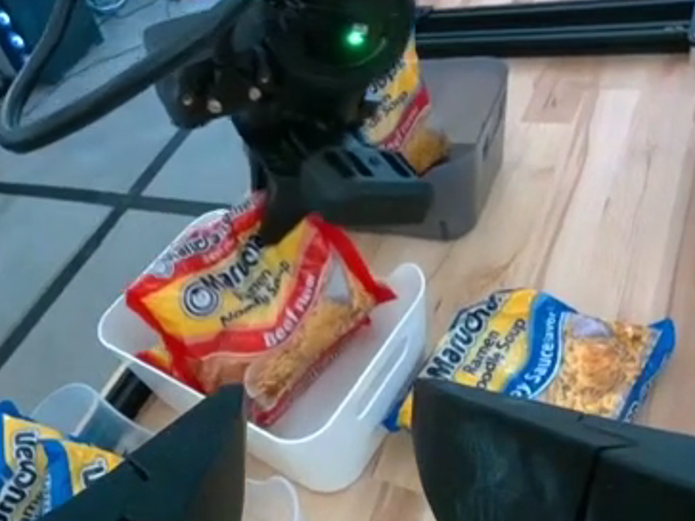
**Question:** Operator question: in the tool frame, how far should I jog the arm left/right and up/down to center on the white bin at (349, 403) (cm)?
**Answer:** 3.2 centimetres right, 10.6 centimetres down.

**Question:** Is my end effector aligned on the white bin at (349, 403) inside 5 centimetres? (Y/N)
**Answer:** N.

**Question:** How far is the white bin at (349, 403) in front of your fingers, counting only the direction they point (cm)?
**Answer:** Approximately 19.3 centimetres.

